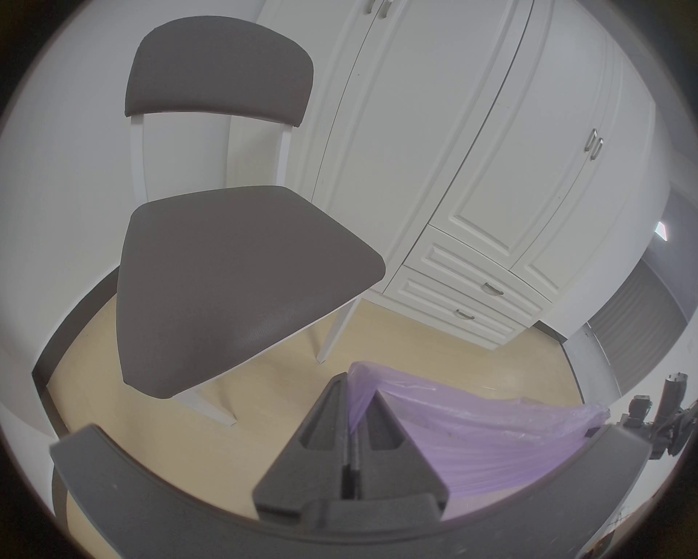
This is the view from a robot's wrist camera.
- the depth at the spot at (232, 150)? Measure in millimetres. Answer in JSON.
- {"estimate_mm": 560}
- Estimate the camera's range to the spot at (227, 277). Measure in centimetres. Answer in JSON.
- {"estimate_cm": 19.2}
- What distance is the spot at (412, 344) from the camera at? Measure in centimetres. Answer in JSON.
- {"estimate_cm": 78.4}
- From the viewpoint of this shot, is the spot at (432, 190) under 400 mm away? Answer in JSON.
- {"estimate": false}
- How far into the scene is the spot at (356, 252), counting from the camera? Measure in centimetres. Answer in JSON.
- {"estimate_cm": 32.0}
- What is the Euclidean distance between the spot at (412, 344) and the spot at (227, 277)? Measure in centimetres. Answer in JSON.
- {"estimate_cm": 78.0}
